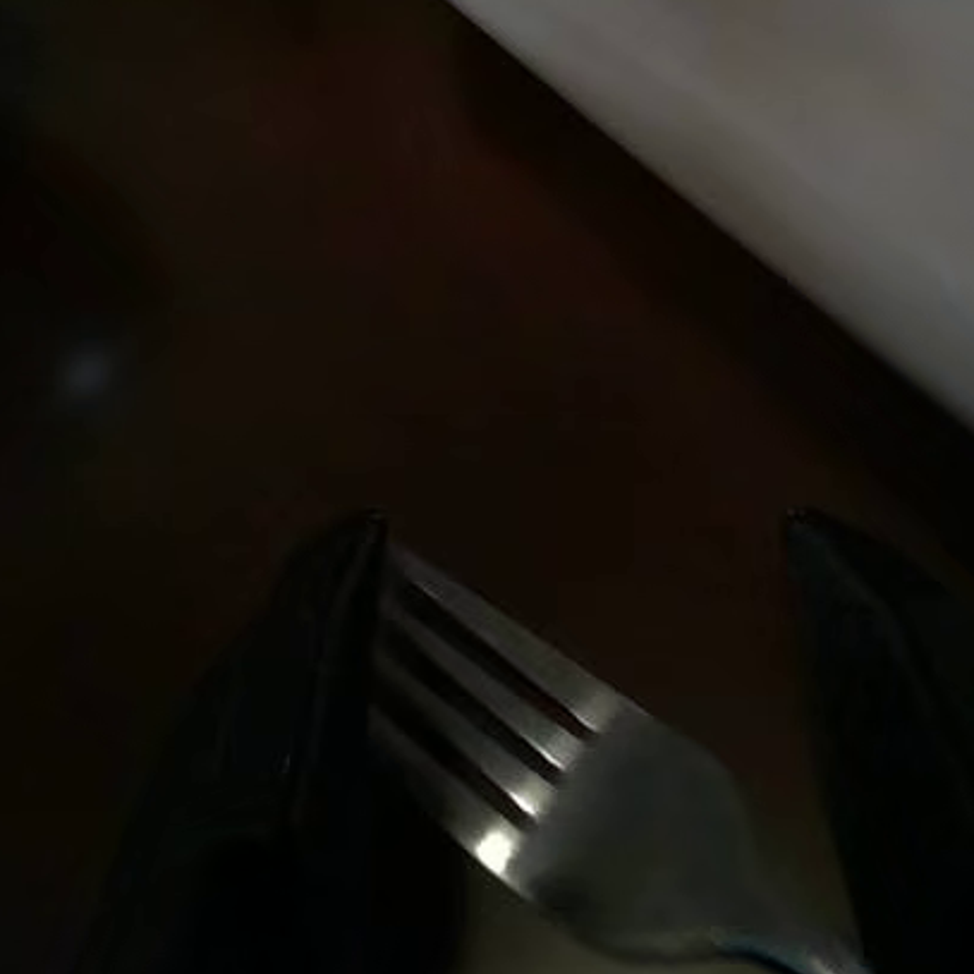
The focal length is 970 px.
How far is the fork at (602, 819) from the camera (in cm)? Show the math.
Actual span ≈ 2.3 cm
Endpoints: (541, 911), (667, 725)
Span in pixels = √((667 - 541)² + (911 - 725)²) = 225 px
Depth = focal length × actual span / span in pixels = 970 × 2.3 / 225 = 9.9 cm
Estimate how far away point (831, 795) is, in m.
0.09
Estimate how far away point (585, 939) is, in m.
0.10
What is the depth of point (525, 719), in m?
0.11
